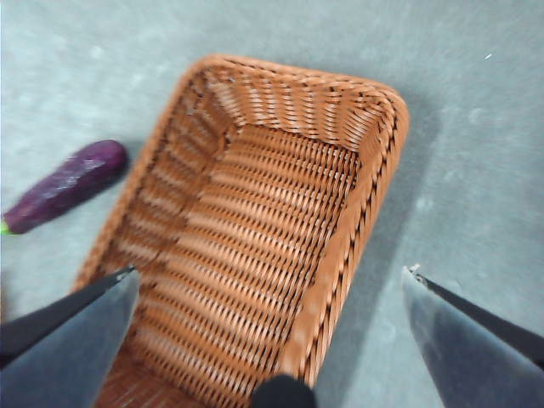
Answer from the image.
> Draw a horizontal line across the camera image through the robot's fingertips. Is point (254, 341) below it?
Yes.
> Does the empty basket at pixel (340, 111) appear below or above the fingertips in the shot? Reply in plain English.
The empty basket at pixel (340, 111) appears above the fingertips in the shot.
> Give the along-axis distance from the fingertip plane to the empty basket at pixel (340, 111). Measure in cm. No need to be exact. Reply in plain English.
Looking down the gripper's axis, the fingertips are behind the empty basket at pixel (340, 111) by 18 centimetres.
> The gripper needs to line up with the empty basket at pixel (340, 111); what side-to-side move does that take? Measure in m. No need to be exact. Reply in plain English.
In the left-right direction, the empty basket at pixel (340, 111) is displaced from the claw by 0.05 metres to the right.
